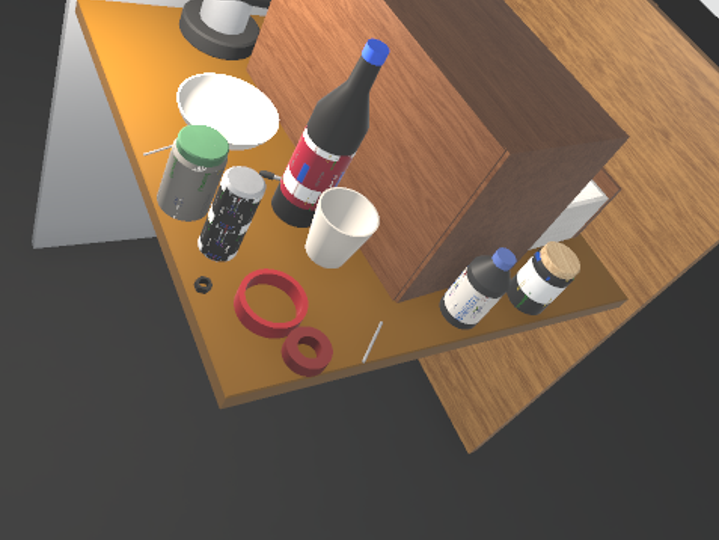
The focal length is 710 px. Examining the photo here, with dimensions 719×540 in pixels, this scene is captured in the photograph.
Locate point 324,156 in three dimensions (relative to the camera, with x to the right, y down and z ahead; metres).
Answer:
(-0.046, -0.151, 0.929)

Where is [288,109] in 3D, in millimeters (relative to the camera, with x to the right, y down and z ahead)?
(-115, -260, 1134)

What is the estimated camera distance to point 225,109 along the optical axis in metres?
1.119

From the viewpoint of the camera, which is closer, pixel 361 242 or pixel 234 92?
pixel 361 242

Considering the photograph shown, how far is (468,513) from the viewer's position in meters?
1.651

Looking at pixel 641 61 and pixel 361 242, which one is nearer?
pixel 361 242

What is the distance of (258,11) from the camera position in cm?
132.4

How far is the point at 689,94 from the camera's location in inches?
45.86

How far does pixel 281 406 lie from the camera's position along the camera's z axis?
1.624 m

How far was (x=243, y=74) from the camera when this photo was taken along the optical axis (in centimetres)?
120.2

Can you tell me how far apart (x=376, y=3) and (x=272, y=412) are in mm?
979

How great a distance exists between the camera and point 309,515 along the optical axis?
1498 millimetres

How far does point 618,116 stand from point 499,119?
21.47 inches

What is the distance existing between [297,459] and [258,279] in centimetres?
74.5

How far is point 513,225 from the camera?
1.007 m

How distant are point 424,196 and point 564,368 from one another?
2.316 feet
